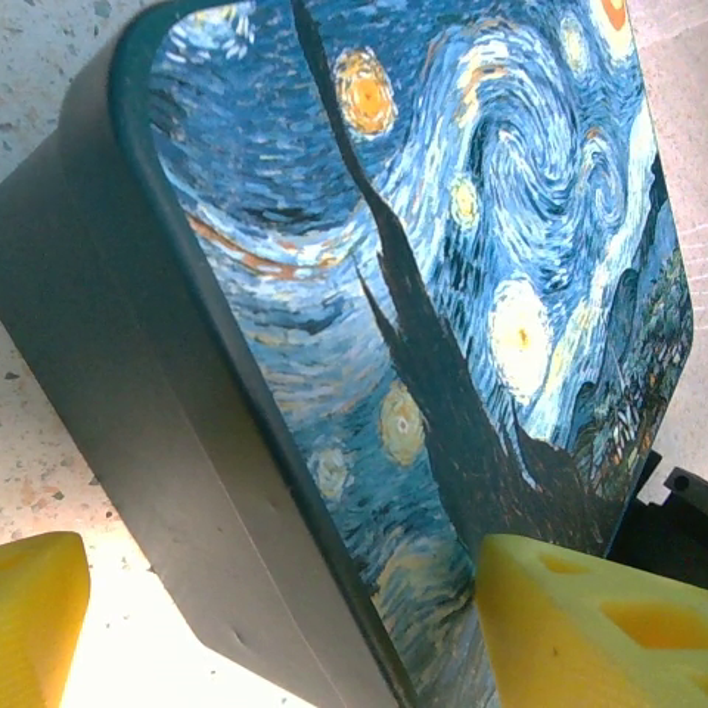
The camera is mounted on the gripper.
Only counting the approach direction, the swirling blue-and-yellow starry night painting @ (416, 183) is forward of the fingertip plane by 1 in.
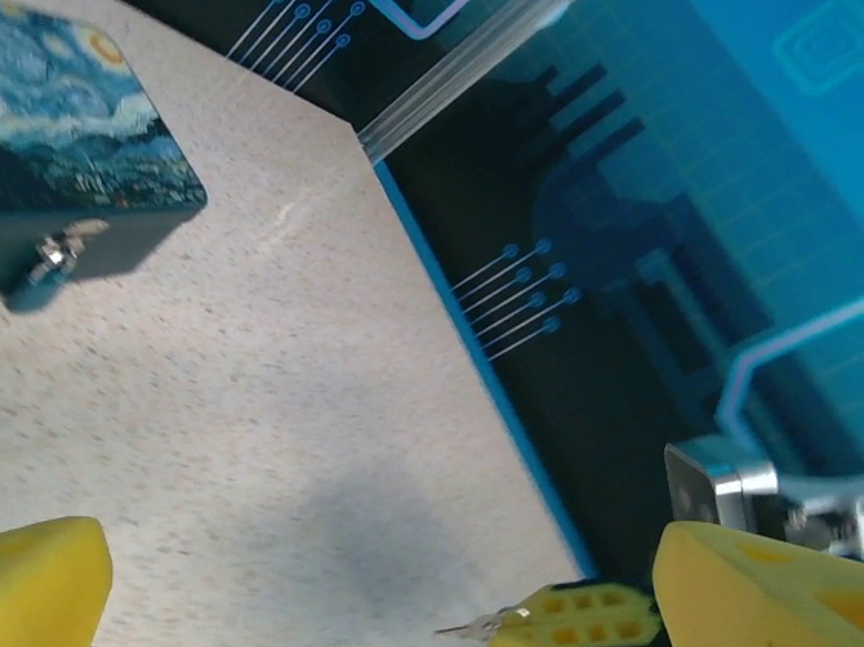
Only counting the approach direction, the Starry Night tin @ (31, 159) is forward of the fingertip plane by 8 in.
